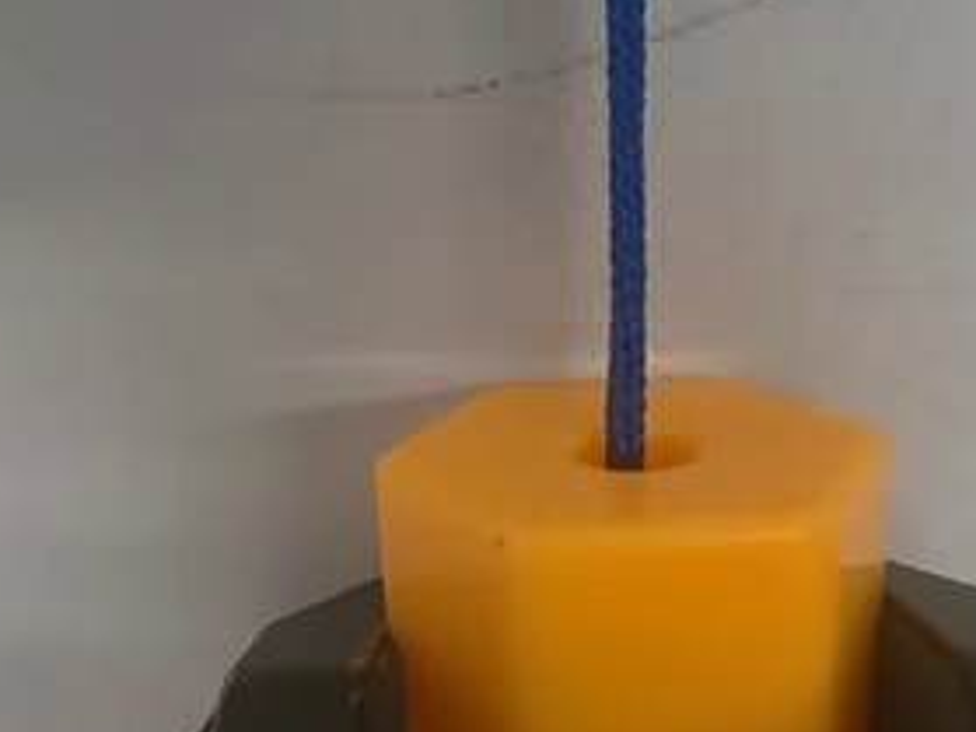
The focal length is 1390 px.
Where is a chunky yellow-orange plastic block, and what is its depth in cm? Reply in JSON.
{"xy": [631, 646], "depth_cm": 7.6}
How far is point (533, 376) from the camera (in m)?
0.101
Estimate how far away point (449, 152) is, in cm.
9.6
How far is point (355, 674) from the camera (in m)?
0.078
